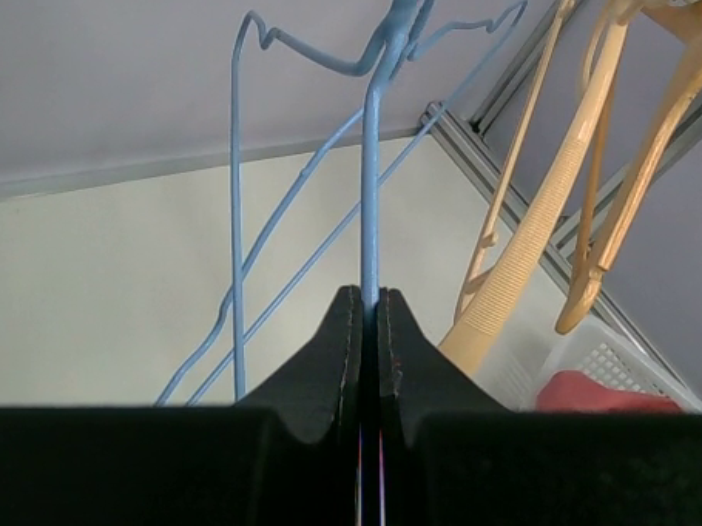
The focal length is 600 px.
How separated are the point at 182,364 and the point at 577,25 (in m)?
0.735

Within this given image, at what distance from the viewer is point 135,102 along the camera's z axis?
646 millimetres

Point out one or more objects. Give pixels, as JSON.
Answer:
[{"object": "thin blue wire hanger", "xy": [367, 192]}]

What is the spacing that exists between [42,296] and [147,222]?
13.7cm

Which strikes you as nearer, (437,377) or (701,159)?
(437,377)

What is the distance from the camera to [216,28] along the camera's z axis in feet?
2.017

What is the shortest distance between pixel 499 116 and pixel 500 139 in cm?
4.1

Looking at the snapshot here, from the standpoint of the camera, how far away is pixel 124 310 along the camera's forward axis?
2.009ft

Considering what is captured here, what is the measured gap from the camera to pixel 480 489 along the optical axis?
1.40 inches

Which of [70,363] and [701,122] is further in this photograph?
[701,122]

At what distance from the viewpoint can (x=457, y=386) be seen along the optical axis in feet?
0.293

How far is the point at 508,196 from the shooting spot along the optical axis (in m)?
0.912

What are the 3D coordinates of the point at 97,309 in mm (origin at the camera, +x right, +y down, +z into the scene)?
(-247, 45, 604)

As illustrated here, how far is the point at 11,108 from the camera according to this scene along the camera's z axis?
0.576 meters

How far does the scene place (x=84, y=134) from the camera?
2.130 feet

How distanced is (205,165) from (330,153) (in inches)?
7.30

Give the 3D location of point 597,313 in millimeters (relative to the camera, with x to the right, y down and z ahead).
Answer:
(354, 73, 849)
